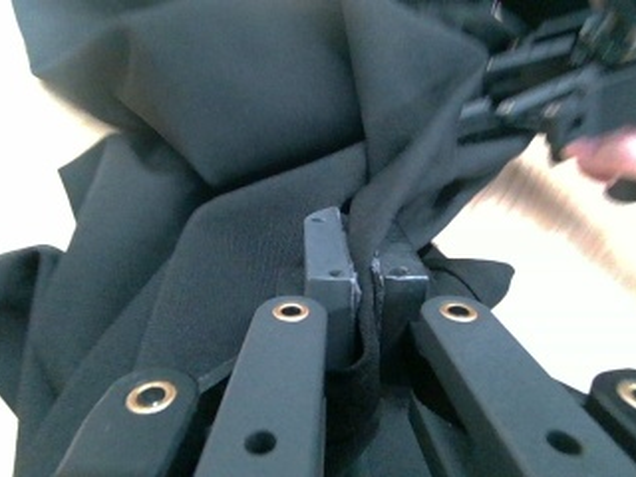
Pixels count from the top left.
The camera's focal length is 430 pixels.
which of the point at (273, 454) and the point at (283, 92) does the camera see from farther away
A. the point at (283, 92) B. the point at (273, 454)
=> A. the point at (283, 92)
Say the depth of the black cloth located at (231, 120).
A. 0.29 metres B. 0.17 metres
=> B. 0.17 metres
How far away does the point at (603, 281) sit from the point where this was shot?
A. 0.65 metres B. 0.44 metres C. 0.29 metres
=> C. 0.29 metres
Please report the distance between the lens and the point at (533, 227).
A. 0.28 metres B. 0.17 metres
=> A. 0.28 metres
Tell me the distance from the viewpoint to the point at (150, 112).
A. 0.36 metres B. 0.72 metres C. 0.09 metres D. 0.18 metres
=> D. 0.18 metres
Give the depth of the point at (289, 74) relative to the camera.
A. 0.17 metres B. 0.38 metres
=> A. 0.17 metres
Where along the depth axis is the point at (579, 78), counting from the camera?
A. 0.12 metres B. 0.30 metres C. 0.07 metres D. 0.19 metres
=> D. 0.19 metres
